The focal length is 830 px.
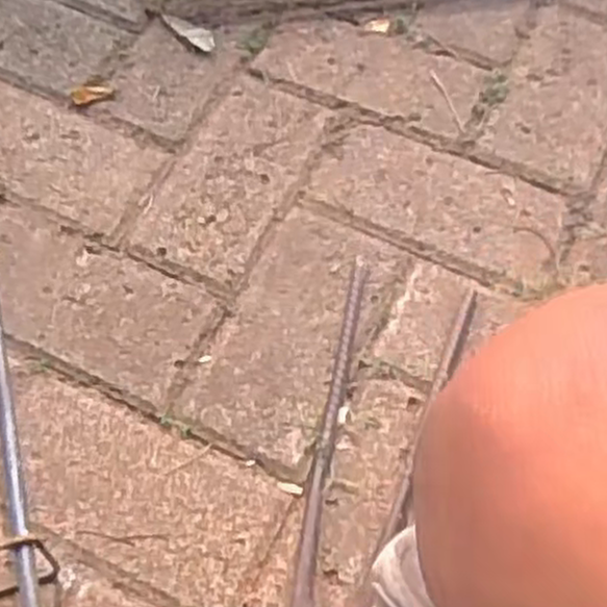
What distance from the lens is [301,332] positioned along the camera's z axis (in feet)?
2.026

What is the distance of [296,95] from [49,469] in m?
0.372

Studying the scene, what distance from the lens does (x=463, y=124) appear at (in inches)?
28.12

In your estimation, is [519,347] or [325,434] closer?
[519,347]

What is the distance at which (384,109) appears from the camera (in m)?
0.717

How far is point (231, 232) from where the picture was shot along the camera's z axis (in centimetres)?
64.9

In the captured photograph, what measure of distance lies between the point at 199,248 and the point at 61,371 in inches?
5.52

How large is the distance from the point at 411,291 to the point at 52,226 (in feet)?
0.932

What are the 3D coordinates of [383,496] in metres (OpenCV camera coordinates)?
(0.053, 0.128, 0.569)

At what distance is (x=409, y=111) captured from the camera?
0.716 meters

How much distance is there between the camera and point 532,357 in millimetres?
188

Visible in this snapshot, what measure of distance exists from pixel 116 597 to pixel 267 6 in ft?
1.700

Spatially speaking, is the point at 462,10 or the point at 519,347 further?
the point at 462,10

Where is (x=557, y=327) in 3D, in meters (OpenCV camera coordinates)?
(0.057, 0.005, 0.191)

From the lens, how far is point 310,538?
547 millimetres

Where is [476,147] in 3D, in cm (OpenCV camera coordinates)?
(14.4, -13.2, 70.2)

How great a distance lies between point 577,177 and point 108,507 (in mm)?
449

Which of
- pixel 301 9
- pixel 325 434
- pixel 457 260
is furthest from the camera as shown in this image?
pixel 301 9

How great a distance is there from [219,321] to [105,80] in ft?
0.825

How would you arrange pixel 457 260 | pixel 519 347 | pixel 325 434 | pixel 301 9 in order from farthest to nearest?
pixel 301 9 → pixel 457 260 → pixel 325 434 → pixel 519 347

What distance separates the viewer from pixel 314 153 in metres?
0.693

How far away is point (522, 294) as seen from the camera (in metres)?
0.644
